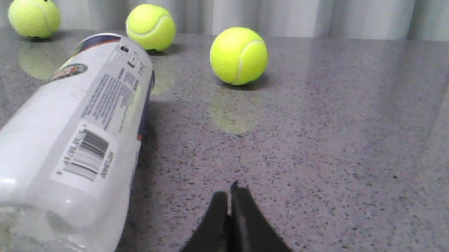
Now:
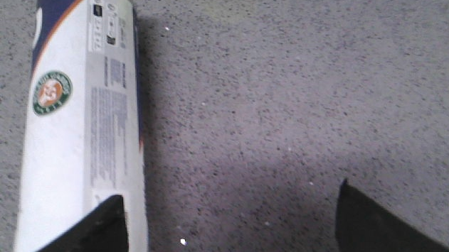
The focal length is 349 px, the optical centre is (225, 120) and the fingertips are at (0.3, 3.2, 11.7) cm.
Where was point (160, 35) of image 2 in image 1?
[171, 110]
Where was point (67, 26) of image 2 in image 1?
[97, 48]
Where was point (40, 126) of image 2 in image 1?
[46, 86]
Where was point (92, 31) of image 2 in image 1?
[116, 54]
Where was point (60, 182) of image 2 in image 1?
[49, 108]
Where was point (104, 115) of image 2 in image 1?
[111, 90]
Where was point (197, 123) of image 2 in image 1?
[199, 162]
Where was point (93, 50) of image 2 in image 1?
[114, 60]
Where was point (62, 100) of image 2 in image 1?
[74, 73]
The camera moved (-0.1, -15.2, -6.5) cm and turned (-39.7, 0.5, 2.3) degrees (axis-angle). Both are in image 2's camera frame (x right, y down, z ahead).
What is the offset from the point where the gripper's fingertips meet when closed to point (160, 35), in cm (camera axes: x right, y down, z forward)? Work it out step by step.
Same point in image 1: (171, 110)
Lens distortion: small
Corrected for the turn = (171, 110) rotated by (39.7, -0.5, -2.3) degrees = (143, -184)
Parallax in y = -184 - 35 = -219 px
Pixels from centre = -184 - 120 = -304 px
Depth = (focal length × move down - pixels from centre × move ahead) / parallax = (349 × (-15.2) - (-304) × (-6.5)) / (-219) = (-5304.8 - 1976) / (-219) = -7280.8 / (-219) = 33.2 cm
Right of the camera = (x - centre x) × depth / focal length = (160 - 225) × 33.2 / 349 = -6.2 cm
Down from the camera = (y - centre y) × depth / focal length = (35 - 120) × 33.2 / 349 = -8.1 cm
From the fingertips = (right, down, depth) - fingertips = (-6.2, -8.1, 33.2) - (0.3, 3.2, 11.7) = (-6.5, -11.3, 21.5) cm
Between the fingers? no
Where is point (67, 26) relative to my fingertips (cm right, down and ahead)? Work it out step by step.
Same point in image 1: (97, 48)
Lens distortion: small
Corrected for the turn = (97, 48) rotated by (39.7, -0.5, -2.3) degrees = (10, -307)
Parallax in y = -307 - 26 = -333 px
Pixels from centre = -307 - 120 = -427 px
Depth = (focal length × move down - pixels from centre × move ahead) / parallax = (349 × (-15.2) - (-427) × (-6.5)) / (-333) = (-5304.8 - 2775.5) / (-333) = -8080.3 / (-333) = 24.3 cm
Right of the camera ≈ -10.8 cm
Down from the camera ≈ -6.5 cm
From the fingertips = (right, down, depth) - fingertips = (-10.8, -6.5, 24.3) - (0.3, 3.2, 11.7) = (-11.1, -9.7, 12.6) cm
Between the fingers? no
